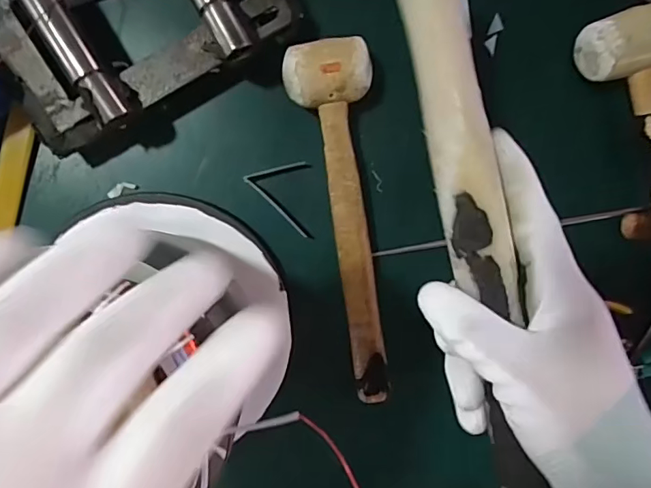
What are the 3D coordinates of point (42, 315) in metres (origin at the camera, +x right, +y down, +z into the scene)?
(-0.071, 0.018, 0.125)

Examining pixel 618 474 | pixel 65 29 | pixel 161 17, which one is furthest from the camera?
pixel 161 17

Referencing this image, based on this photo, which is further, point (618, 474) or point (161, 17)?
point (161, 17)

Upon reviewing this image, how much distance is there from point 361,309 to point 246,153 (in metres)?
0.147

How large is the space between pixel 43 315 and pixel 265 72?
28.9cm

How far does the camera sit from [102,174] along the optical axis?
1.241 feet

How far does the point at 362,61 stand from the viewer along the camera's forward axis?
0.340 meters

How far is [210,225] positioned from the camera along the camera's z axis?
14.42 inches

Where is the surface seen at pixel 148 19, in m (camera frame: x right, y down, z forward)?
(-0.131, -0.166, 0.370)

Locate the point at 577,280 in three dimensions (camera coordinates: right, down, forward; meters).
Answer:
(0.113, 0.016, 0.225)

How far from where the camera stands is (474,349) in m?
0.218

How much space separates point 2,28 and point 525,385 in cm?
38.5

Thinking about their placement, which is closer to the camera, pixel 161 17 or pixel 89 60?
pixel 89 60

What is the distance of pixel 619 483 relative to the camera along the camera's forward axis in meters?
0.196

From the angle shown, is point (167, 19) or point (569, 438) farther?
point (167, 19)

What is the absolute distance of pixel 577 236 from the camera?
0.410 m

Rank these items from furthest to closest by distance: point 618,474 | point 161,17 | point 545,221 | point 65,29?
point 161,17 > point 65,29 > point 545,221 > point 618,474

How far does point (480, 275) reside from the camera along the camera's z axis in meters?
0.230

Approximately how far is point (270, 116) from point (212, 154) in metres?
0.053

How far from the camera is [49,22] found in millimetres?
314

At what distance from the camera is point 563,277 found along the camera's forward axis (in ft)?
0.741

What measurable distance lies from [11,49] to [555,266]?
36.4 centimetres

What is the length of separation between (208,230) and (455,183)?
0.198 m
